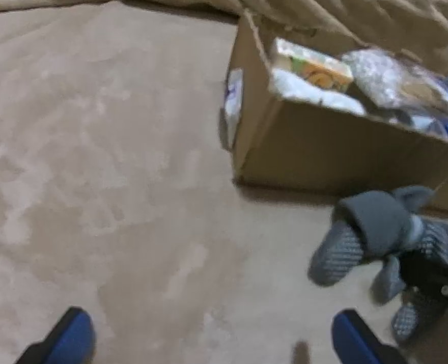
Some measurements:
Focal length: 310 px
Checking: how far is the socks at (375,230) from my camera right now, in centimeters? 14.4 centimeters
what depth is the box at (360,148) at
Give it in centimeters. 15.6 centimeters
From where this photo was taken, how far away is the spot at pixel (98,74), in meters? 0.234 meters
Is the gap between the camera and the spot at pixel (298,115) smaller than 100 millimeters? no
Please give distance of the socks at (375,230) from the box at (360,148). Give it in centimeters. 4.4 centimeters
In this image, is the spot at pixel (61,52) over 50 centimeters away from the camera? no
